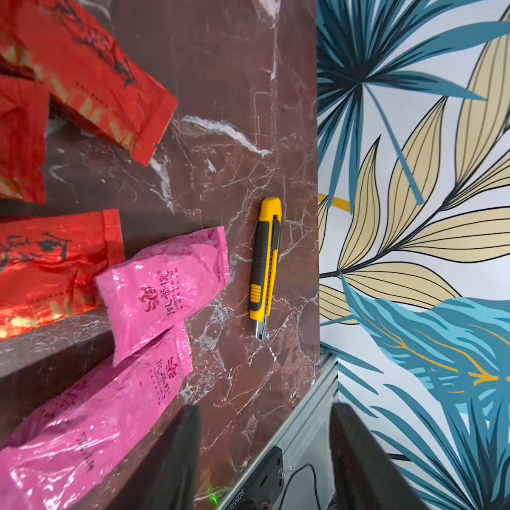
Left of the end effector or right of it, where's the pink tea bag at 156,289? Left.
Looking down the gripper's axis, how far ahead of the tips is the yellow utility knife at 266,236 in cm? Approximately 23.6 cm.
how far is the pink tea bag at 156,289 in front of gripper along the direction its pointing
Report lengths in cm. Approximately 9.9 cm.
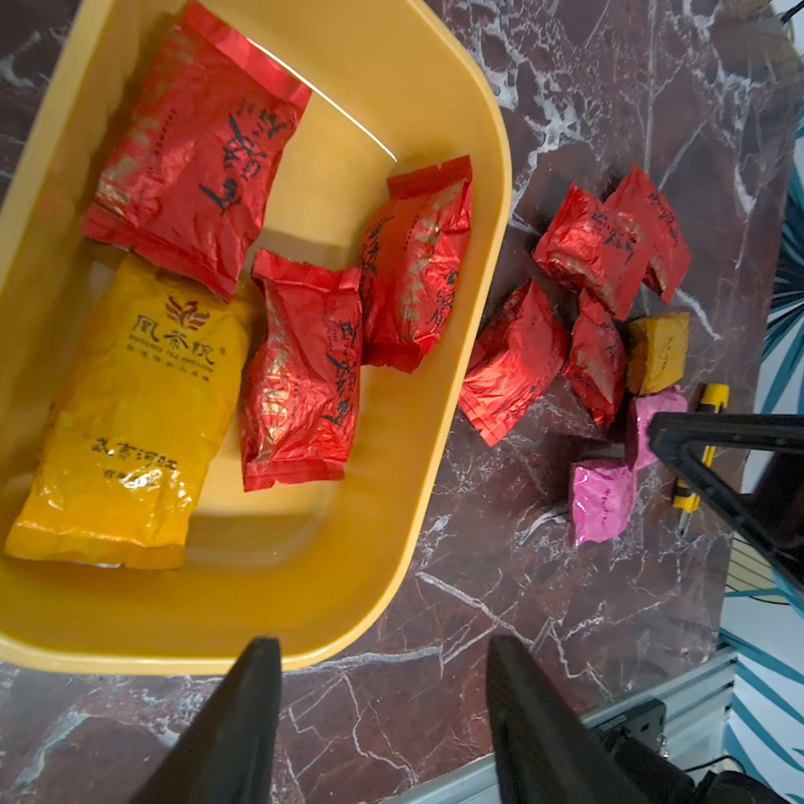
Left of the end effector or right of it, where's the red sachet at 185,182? Left.
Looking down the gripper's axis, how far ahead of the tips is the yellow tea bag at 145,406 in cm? Approximately 7.8 cm.
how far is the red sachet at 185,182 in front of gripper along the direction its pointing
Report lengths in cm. Approximately 11.8 cm.
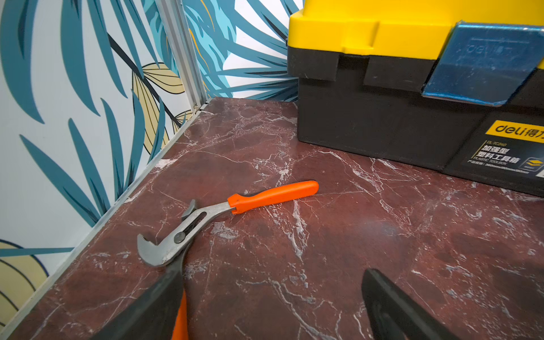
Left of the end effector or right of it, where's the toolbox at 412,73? Right.
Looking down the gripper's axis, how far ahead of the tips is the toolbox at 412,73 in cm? Approximately 14.0 cm.
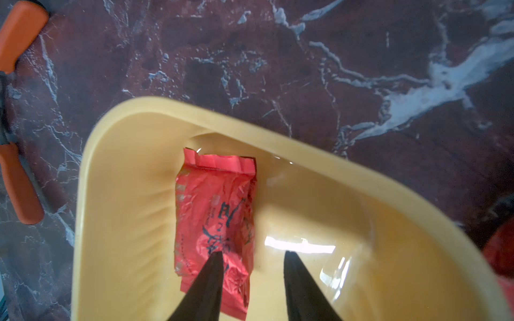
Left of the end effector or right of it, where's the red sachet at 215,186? Left.
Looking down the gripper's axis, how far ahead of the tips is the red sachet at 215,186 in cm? Approximately 2.8 cm.
